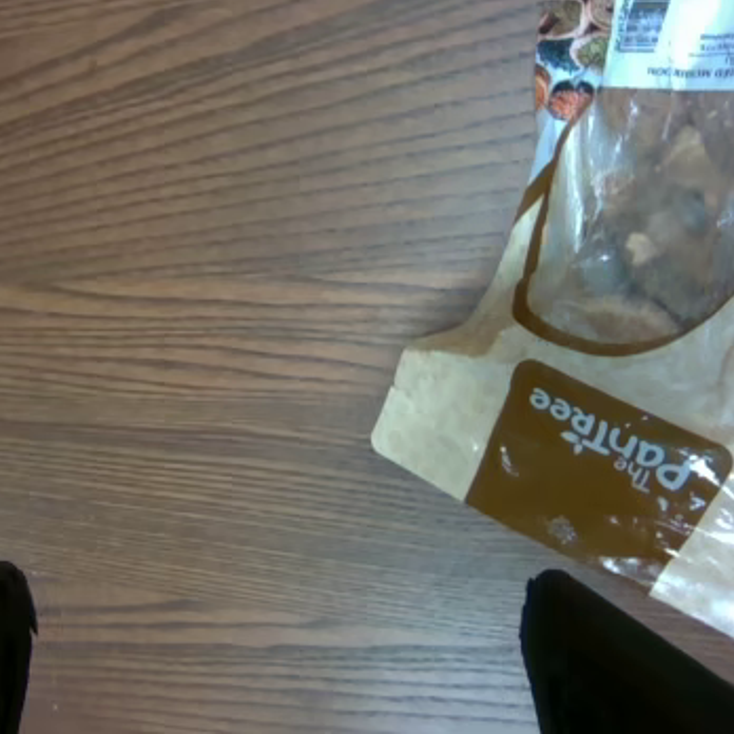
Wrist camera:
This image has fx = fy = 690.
Which of these is nearer to the robot's fingertips: the packet @ (659, 408) or the barcode label @ (694, 20)?
Answer: The packet is nearer.
